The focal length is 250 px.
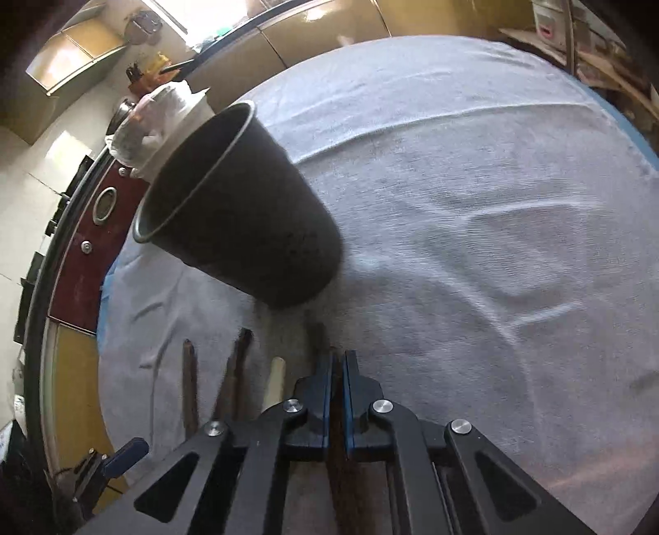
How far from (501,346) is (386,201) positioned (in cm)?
11.4

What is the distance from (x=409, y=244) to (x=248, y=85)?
104.6 cm

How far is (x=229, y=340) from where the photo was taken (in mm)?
175

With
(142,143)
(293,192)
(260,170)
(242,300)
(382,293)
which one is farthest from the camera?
(142,143)

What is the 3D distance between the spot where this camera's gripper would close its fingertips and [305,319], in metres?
0.037

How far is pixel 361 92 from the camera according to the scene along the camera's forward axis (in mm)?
227

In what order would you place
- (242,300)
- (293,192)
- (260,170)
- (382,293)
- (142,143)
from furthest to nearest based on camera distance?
1. (142,143)
2. (242,300)
3. (382,293)
4. (293,192)
5. (260,170)

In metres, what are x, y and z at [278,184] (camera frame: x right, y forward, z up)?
(-0.023, 0.096, 0.044)

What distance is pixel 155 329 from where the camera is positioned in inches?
8.97

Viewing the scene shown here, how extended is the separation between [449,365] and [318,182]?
165 mm

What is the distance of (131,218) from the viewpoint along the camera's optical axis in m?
0.468

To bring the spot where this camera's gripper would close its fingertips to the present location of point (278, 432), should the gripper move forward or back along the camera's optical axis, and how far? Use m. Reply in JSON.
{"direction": "back", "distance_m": 0.063}

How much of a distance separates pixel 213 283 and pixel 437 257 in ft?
0.584

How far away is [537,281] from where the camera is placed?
104 mm

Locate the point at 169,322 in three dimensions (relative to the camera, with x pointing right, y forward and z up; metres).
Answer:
(-0.169, 0.219, -0.033)

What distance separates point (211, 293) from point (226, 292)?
21 millimetres

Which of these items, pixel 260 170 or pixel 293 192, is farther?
pixel 293 192

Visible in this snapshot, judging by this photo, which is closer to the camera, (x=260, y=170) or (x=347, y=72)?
(x=260, y=170)

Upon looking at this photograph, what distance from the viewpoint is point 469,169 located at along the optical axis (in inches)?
5.61

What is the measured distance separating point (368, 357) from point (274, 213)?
0.086m

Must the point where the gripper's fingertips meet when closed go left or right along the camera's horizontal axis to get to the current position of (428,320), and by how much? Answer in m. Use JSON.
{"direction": "right", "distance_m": 0.048}

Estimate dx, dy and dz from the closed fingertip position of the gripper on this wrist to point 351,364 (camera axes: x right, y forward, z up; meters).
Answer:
(0.007, -0.018, 0.003)

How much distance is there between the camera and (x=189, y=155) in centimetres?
11.3

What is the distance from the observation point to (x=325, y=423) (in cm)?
7.5

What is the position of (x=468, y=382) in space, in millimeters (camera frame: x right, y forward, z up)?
(66, 106, -45)

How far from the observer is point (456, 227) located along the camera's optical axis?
5.28 inches
